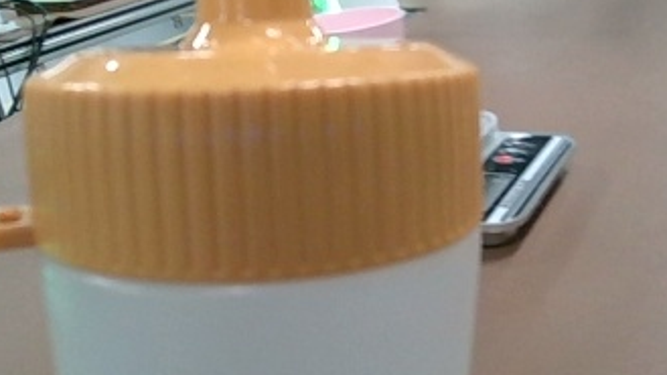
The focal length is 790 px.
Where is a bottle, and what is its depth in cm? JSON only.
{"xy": [252, 219], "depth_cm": 7.5}
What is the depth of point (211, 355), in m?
0.078
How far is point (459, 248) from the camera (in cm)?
8.8
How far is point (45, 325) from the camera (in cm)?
44.0
